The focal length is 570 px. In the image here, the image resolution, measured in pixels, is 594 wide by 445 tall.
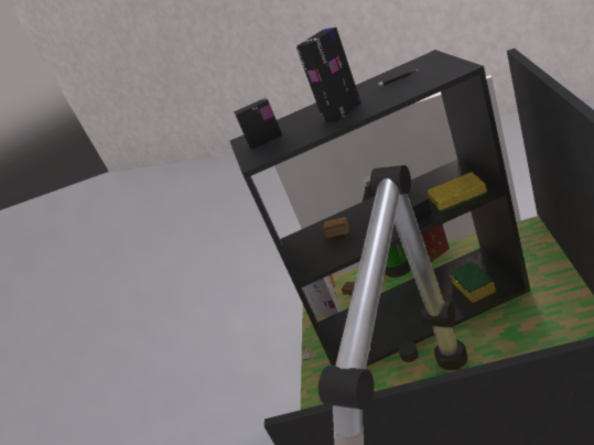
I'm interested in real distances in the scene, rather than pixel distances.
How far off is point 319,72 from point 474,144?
1.438ft

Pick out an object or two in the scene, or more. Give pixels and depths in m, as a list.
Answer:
- box (328,74): 1.150 m
- sponge (473,281): 1.449 m
- block (336,227): 1.367 m

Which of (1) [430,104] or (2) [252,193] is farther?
(1) [430,104]

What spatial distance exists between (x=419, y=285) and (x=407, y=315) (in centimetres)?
31.2

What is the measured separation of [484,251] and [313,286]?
19.23 inches

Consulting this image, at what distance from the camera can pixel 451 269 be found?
158.5 centimetres

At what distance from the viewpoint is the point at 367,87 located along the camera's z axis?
1299 mm

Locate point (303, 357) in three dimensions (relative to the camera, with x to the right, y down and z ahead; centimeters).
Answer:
(1.8, 35.8, 151.5)

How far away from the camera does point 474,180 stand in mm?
1311

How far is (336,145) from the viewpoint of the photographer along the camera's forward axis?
195.0 cm

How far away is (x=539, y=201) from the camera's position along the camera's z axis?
62.74 inches

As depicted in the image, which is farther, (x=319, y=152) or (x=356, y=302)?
(x=319, y=152)

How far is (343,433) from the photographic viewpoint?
2.640ft

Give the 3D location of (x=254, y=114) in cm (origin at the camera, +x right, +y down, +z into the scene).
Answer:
(-8.9, -22.6, 120.0)

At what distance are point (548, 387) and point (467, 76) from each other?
62.1 cm

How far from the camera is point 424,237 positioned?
1.62 meters

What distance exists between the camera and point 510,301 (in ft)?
4.65
